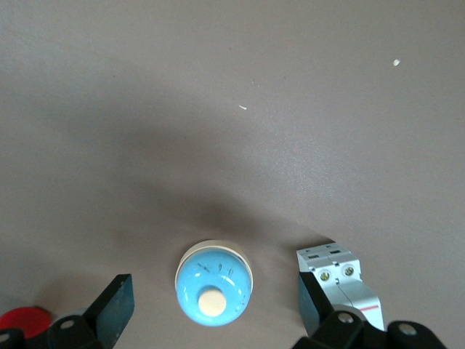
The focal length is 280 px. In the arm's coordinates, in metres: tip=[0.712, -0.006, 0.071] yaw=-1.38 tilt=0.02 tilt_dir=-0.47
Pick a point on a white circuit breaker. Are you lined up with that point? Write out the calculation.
White circuit breaker: at (341, 283)
Going straight down, the gripper lands at: (218, 243)
Error right in the picture: about 0.087 m
Error up in the picture: about -0.021 m
Picture right, in the arm's axes = (cos(yaw), sin(yaw)) = (cos(-1.38), sin(-1.38)) = (0.190, -0.982)
Picture up, in the arm's axes = (-sin(yaw), cos(yaw)) = (0.982, 0.190)
Move = error right * picture right + error up * picture up = 0.087 * (0.190, -0.982) + (-0.021) * (0.982, 0.190) = (-0.004, -0.089) m
Target = tip + move = (0.712, -0.006) + (-0.004, -0.089) = (0.708, -0.095) m
Length of the move = sqrt((-0.004)^2 + (-0.089)^2) = 0.089 m
Lined up (within 0.02 m)? 0.089 >= 0.02, so no
